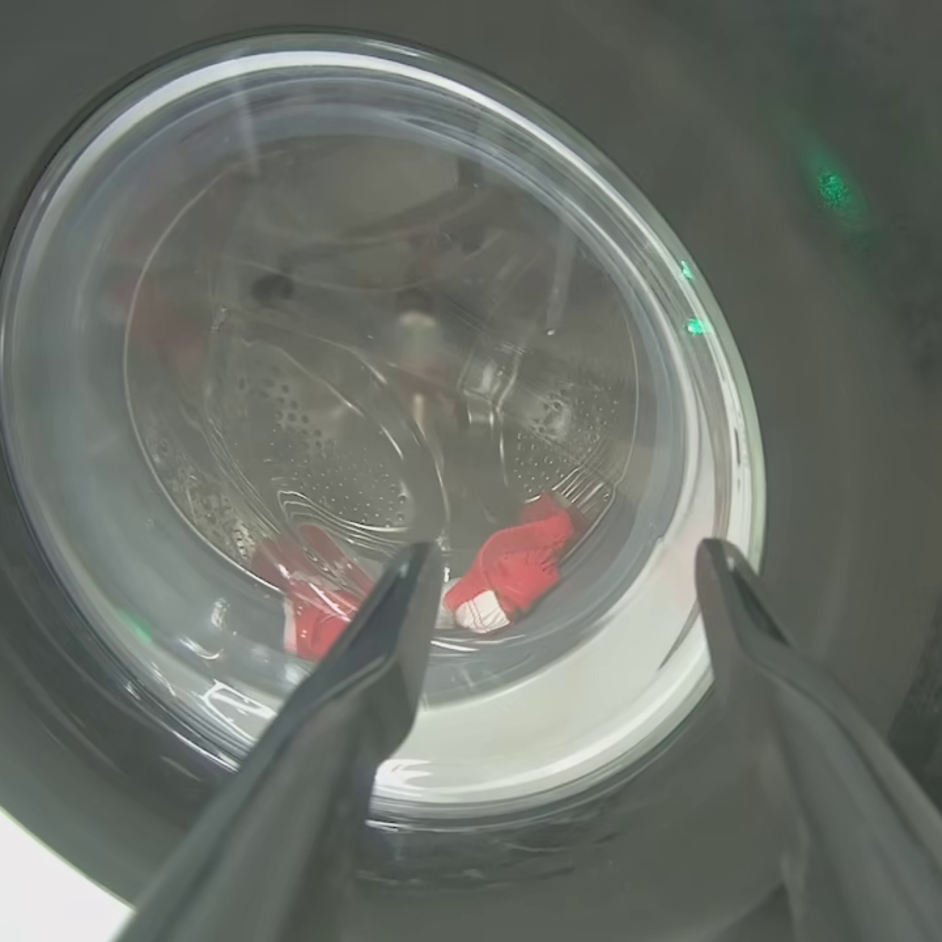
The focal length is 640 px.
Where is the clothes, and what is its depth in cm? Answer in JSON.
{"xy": [514, 564], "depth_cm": 41.0}
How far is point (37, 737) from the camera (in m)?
0.30
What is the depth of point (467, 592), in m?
0.41
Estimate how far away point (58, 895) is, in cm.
38.1
